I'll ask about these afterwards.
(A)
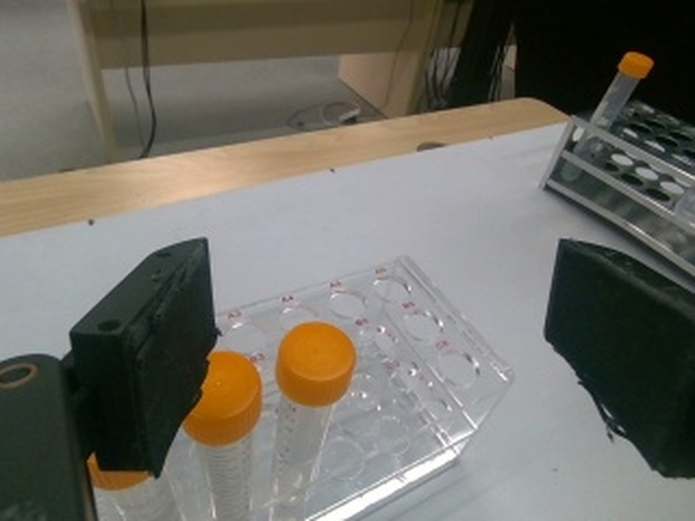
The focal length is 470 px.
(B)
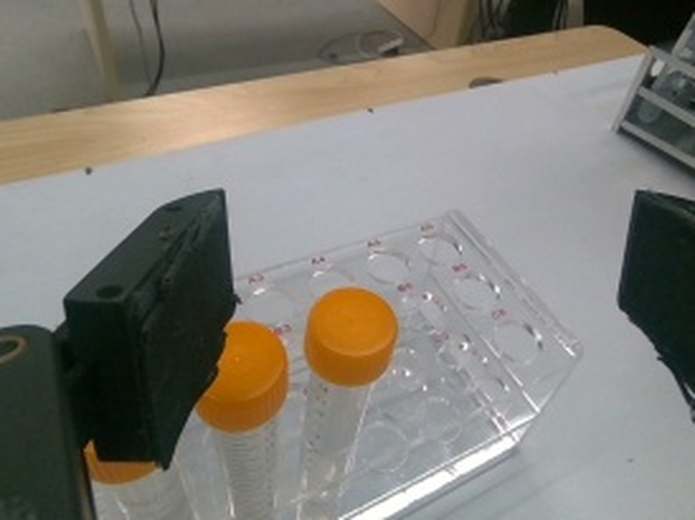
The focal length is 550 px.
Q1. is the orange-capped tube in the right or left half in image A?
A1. Left.

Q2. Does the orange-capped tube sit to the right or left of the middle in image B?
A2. Left.

